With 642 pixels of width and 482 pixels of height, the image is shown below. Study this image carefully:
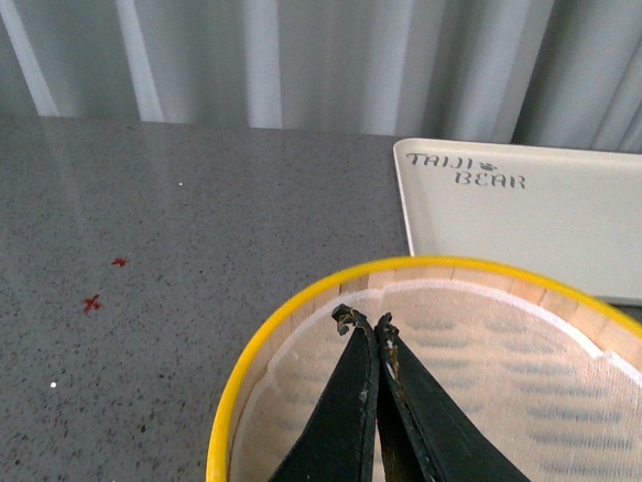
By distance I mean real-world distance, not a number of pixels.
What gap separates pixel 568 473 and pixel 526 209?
31.5 cm

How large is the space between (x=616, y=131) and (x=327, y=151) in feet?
1.192

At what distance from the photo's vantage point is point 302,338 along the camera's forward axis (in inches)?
8.22

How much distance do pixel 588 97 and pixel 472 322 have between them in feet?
1.402

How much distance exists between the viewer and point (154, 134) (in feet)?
1.937

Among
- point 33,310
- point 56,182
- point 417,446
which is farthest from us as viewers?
point 56,182

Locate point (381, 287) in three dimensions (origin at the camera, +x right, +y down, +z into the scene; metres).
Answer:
(0.034, 0.026, 0.249)

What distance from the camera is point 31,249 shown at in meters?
0.364

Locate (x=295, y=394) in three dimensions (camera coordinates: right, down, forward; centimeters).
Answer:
(-1.2, 7.1, 20.2)

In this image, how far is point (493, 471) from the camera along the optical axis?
60 mm

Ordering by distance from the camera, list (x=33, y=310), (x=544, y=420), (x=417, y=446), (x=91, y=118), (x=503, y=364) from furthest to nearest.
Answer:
(x=91, y=118), (x=33, y=310), (x=503, y=364), (x=544, y=420), (x=417, y=446)

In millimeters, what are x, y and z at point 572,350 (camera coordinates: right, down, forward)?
(138, 60, 237)

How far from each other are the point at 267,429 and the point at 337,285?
83mm

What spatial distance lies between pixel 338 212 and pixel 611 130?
1.258 feet

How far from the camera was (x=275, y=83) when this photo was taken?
1.771 ft

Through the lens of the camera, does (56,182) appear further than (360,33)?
No

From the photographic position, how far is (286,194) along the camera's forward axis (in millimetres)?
462

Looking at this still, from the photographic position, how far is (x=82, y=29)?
523mm

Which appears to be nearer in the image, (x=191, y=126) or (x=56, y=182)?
(x=56, y=182)

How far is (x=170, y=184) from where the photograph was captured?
47.2 cm

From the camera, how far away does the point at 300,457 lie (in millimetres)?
62

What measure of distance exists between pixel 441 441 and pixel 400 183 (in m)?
0.420

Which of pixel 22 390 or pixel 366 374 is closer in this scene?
pixel 366 374
